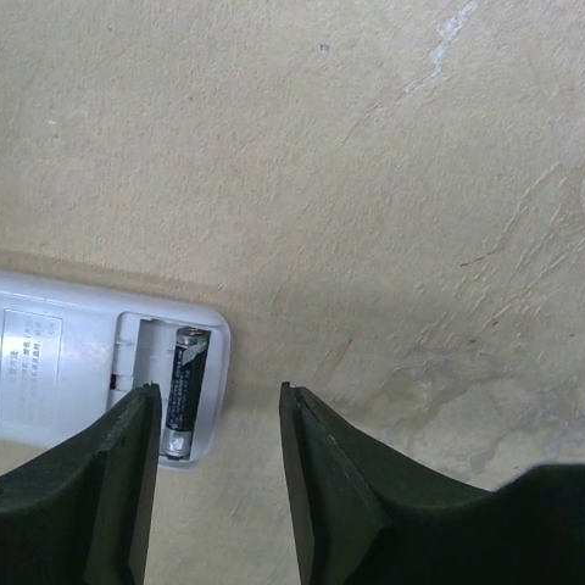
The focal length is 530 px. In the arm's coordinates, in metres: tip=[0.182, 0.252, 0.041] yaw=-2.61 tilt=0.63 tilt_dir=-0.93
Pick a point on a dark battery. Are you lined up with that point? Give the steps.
Dark battery: at (190, 338)
Where the gripper would land, going straight down: (226, 372)
Gap right in the image ~ -0.010 m
Gap up in the image ~ 0.012 m
Image right, in the arm's axes = (cos(yaw), sin(yaw)) = (cos(-2.61), sin(-2.61)) = (-0.862, -0.507)
Image up, in the arm's axes = (-sin(yaw), cos(yaw)) = (0.507, -0.862)
Move = gap right * image right + gap up * image up = -0.010 * (-0.862, -0.507) + 0.012 * (0.507, -0.862) = (0.015, -0.005) m
Goal = tip + move = (0.182, 0.252) + (0.015, -0.005) = (0.197, 0.247) m
Length of the move = sqrt(0.015**2 + (-0.005)**2) = 0.016 m
Lined up (within 0.02 m)? 0.016 < 0.02, so yes
